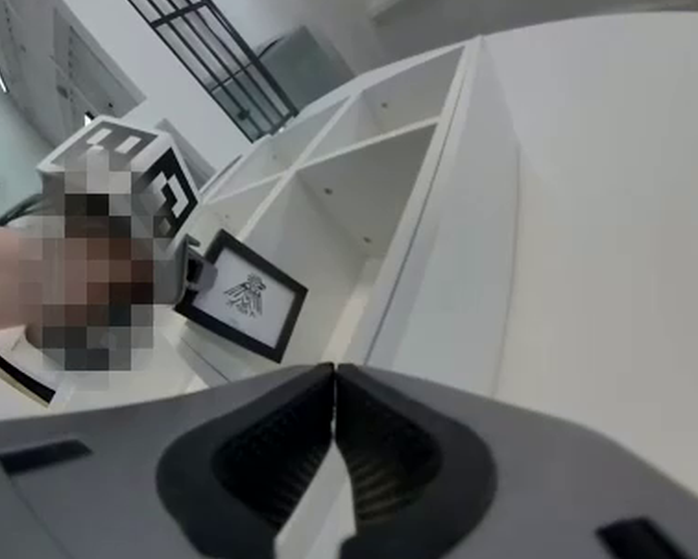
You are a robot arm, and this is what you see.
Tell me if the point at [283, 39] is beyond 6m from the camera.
no
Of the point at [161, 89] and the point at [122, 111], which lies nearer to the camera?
the point at [161, 89]
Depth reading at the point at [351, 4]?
~3.08m
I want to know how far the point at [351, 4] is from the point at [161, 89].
~3.57m
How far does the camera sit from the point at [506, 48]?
~0.86m
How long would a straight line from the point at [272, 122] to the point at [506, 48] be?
~2.68m
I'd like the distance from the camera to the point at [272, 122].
~2.82m
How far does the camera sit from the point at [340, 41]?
~3.11m
